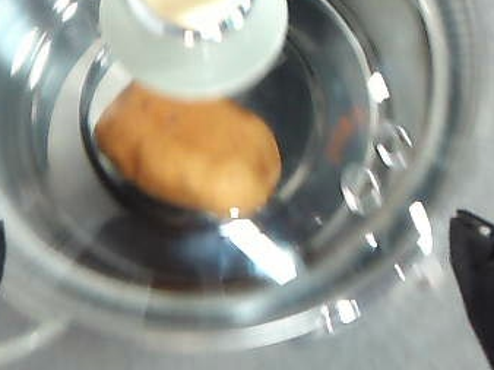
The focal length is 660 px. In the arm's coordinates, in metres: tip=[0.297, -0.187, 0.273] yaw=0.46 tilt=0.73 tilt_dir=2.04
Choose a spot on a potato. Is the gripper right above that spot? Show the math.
Potato: pixel (189, 148)
Where the gripper would land: (233, 298)
Gap right in the image ~ -0.021 m
Gap up in the image ~ 0.071 m
Image right, in the arm's axes = (cos(yaw), sin(yaw)) = (cos(0.46), sin(0.46)) = (0.896, 0.444)
Image up, in the arm's axes = (-sin(yaw), cos(yaw)) = (-0.444, 0.896)
Move = gap right * image right + gap up * image up = -0.021 * (0.896, 0.444) + 0.071 * (-0.444, 0.896) = (-0.050, 0.054) m
New position = tip + move = (0.297, -0.187) + (-0.050, 0.054) = (0.247, -0.133) m
Length of the move = sqrt((-0.050)**2 + 0.054**2) = 0.074 m
Lined up (within 0.02 m)? 0.074 >= 0.02, so no
